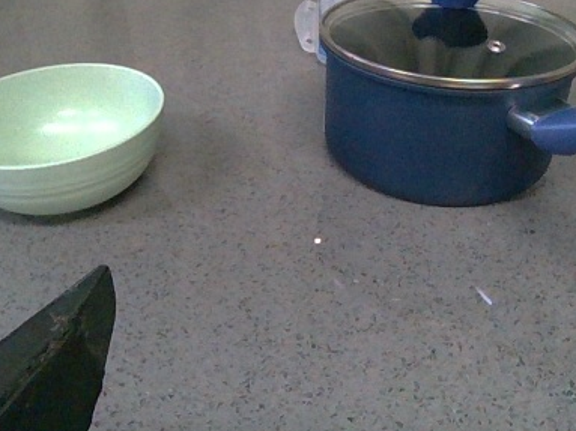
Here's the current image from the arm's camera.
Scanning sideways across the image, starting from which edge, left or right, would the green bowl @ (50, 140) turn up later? right
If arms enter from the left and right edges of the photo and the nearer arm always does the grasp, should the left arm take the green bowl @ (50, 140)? yes
